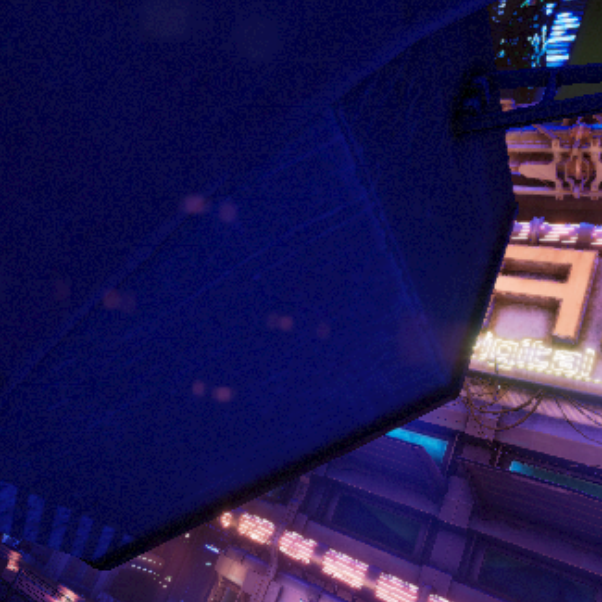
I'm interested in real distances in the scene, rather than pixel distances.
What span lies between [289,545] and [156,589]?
35056 millimetres

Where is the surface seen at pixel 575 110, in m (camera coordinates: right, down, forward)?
(2.19, -1.56, 5.29)

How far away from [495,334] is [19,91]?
69.4ft

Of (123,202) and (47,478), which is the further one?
(47,478)

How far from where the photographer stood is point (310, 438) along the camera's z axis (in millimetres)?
6651

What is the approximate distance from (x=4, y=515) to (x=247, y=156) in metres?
5.09

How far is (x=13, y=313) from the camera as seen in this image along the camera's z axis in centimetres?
214

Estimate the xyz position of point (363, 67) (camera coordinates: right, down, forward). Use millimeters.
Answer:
(235, -936, 2467)

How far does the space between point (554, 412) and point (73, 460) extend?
18.1 metres

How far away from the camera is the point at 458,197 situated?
6.05 metres

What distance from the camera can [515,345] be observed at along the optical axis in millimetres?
21059

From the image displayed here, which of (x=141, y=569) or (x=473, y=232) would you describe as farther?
(x=141, y=569)

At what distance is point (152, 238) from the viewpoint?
2.38 m

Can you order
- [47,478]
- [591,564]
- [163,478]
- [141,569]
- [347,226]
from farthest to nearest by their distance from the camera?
[141,569] > [591,564] > [163,478] > [47,478] > [347,226]

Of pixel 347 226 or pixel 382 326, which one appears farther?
pixel 382 326

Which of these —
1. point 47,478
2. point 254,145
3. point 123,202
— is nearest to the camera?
point 123,202

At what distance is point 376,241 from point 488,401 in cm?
1785

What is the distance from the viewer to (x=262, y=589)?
794 inches

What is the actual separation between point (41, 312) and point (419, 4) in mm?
1882

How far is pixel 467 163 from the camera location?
20.1ft

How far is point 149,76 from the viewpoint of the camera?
203 centimetres

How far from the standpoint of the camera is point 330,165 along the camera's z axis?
400cm

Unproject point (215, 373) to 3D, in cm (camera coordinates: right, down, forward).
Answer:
(-77, 64, 518)
